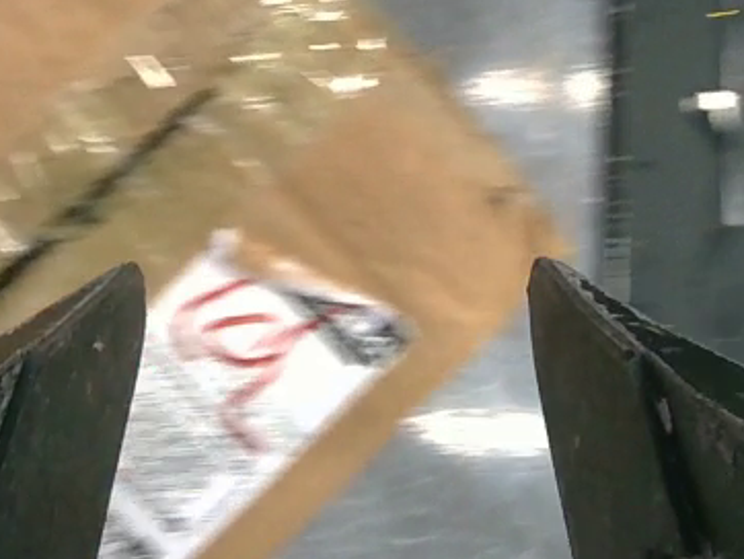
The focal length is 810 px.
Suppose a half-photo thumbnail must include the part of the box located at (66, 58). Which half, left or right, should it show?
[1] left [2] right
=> 1
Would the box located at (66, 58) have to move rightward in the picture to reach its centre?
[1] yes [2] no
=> 1
